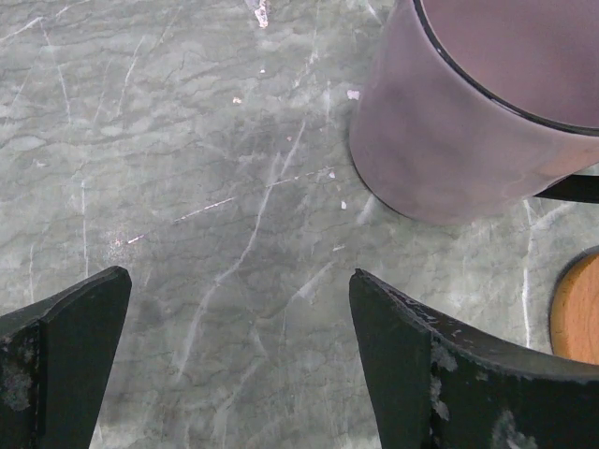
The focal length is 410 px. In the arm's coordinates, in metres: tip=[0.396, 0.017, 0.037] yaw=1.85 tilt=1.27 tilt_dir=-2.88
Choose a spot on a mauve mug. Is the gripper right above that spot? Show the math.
Mauve mug: pixel (520, 135)
Where the gripper would land: (236, 289)
Gap right in the image ≈ 0.076 m
Gap up in the image ≈ 0.026 m
Image right, in the arm's axes = (cos(yaw), sin(yaw)) = (cos(1.85), sin(1.85)) = (-0.276, 0.961)
Image up, in the arm's axes = (-sin(yaw), cos(yaw)) = (-0.961, -0.276)
Move = gap right × image right + gap up × image up = 0.076 × (-0.276, 0.961) + 0.026 × (-0.961, -0.276) = (-0.046, 0.066) m
Target = tip + move = (0.396, 0.017) + (-0.046, 0.066) = (0.350, 0.083) m
Length of the move = √((-0.046)² + 0.066²) = 0.080 m
Lined up (within 0.02 m)? 0.080 ≥ 0.02, so no
